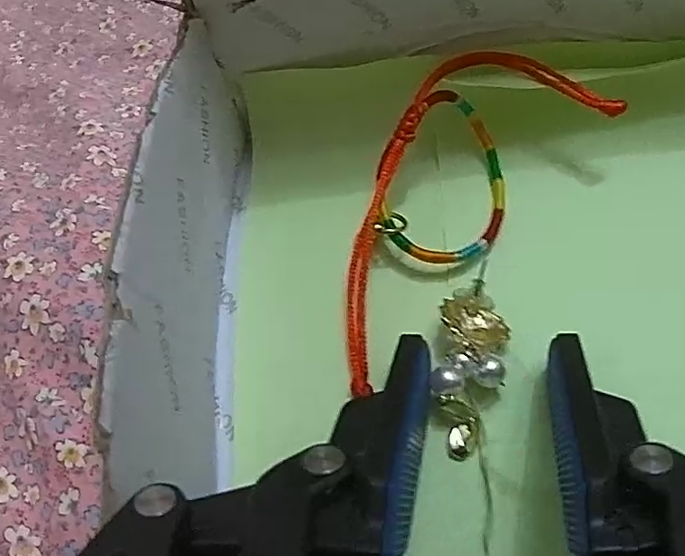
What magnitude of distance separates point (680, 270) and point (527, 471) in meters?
0.069

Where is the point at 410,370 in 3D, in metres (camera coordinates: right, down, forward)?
(0.013, 0.018, 0.106)

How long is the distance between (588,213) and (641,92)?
0.046 metres

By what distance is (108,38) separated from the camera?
0.243 m

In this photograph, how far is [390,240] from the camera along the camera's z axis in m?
0.147

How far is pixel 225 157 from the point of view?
6.39 inches

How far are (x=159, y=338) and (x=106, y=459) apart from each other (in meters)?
0.032

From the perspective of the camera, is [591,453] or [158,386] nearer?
[591,453]

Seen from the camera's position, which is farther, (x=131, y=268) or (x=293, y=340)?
(x=293, y=340)

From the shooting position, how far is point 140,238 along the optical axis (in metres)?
0.112

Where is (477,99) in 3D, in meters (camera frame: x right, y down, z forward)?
(0.039, -0.054, 0.157)

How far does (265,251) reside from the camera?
158 millimetres

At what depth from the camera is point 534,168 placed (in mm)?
153

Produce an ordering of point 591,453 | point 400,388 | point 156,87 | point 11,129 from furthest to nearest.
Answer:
point 11,129, point 156,87, point 400,388, point 591,453

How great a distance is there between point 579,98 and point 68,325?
0.159 meters

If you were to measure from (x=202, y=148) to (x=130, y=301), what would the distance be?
5.8 cm

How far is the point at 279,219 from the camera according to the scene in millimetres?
162

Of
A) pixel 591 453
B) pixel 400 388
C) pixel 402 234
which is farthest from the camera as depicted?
pixel 402 234

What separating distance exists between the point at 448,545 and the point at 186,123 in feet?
0.389

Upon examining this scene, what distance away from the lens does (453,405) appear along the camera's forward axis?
12.4cm

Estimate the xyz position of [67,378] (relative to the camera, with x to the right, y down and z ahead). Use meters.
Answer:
(-0.079, 0.029, 0.143)

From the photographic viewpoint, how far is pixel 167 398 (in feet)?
0.362

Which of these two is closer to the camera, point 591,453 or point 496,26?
point 591,453
